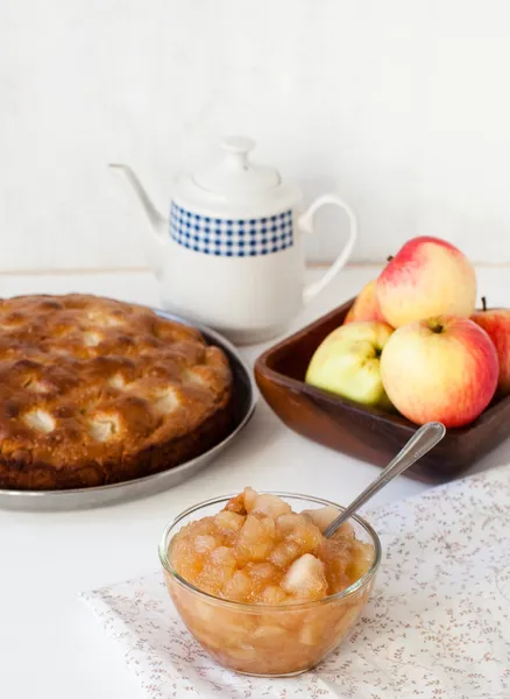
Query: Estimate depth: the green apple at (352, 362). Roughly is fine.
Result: The depth is 1114 mm.
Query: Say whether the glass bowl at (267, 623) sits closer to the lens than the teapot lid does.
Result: yes
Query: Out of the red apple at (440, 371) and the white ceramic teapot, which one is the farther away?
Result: The more distant is the white ceramic teapot.
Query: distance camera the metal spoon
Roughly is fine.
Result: It's roughly 976 mm from the lens.
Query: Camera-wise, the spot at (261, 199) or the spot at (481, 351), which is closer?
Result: The spot at (481, 351) is closer to the camera.
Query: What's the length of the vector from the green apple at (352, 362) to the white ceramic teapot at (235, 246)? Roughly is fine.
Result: Straight line: 181 mm.
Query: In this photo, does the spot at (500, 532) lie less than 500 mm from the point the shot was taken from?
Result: no
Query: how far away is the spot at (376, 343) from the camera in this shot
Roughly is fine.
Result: Somewhere near 1133 mm.
